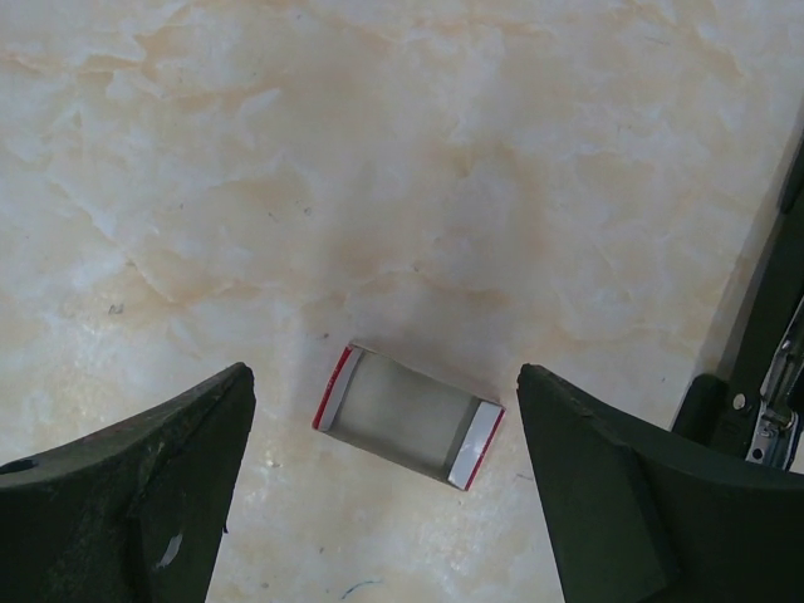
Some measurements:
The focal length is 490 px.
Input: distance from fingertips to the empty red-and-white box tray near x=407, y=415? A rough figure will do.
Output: About 6 cm.
